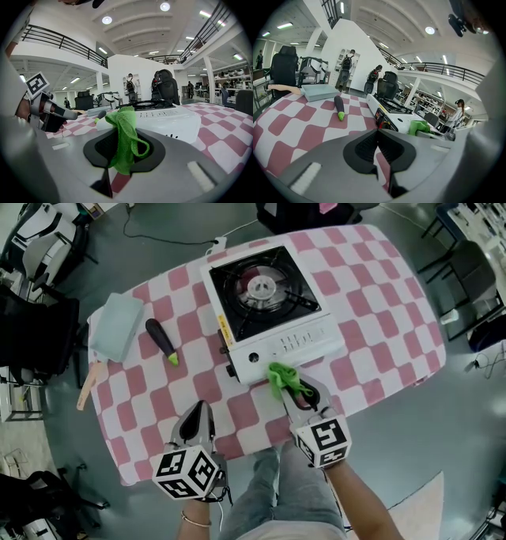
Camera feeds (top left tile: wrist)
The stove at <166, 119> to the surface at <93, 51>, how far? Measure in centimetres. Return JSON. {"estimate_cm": 429.3}
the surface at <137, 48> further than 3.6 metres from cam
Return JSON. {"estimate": true}
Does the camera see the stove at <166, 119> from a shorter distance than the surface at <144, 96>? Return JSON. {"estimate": true}
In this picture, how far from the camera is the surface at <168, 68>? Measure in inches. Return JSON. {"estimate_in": 106.7}
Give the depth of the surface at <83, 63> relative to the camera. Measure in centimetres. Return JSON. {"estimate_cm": 217.0}
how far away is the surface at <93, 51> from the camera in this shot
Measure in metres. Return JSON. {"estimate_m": 2.677}
